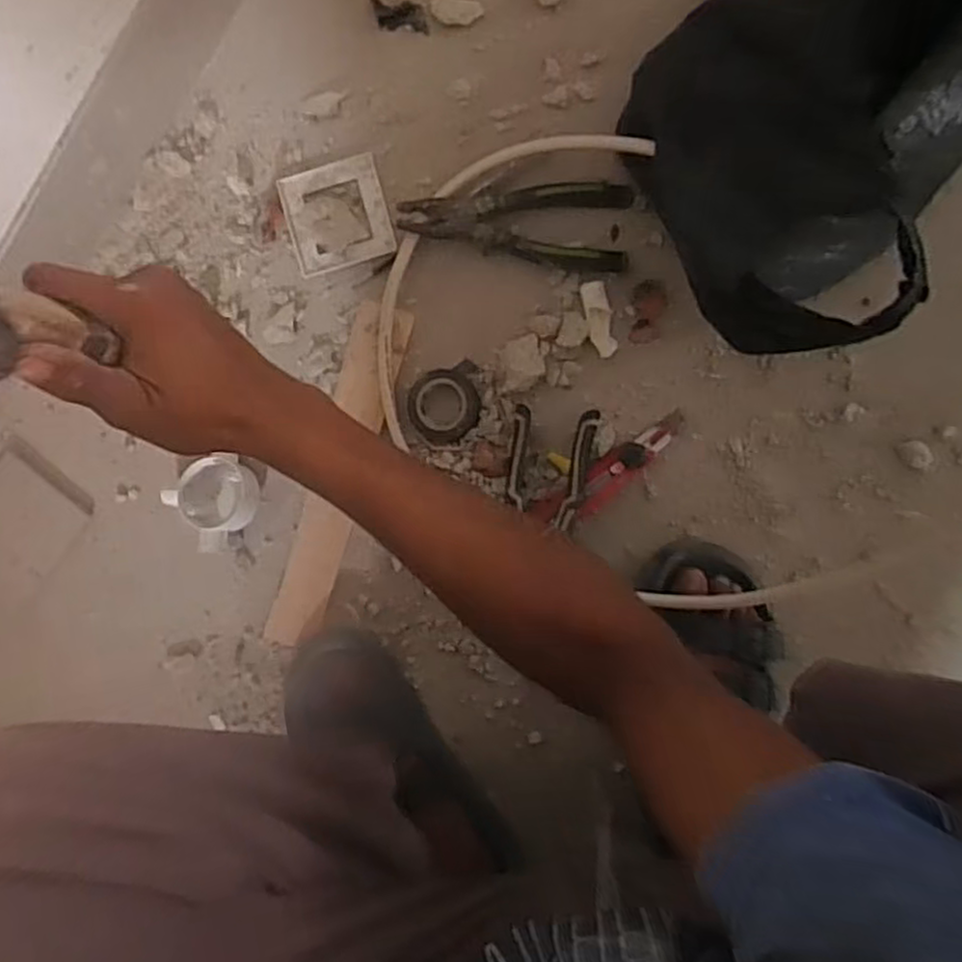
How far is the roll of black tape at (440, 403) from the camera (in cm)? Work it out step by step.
Opposite edges: (444, 368), (444, 446)
Physical size across the line of sight ~ 6.6 cm
Apparent size = 446 - 368 = 78 px
Focal length ~ 750 px
Distance = focal length * physical size / apparent size = 750 * 6.6 / 78 = 63.5 cm
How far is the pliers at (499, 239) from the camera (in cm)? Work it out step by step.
Opposite edges: (396, 207), (631, 207)
Physical size across the line of sight ~ 19.6 cm
Apparent size = 631 - 396 = 235 px
Distance = focal length * physical size / apparent size = 750 * 19.6 / 235 = 62.6 cm
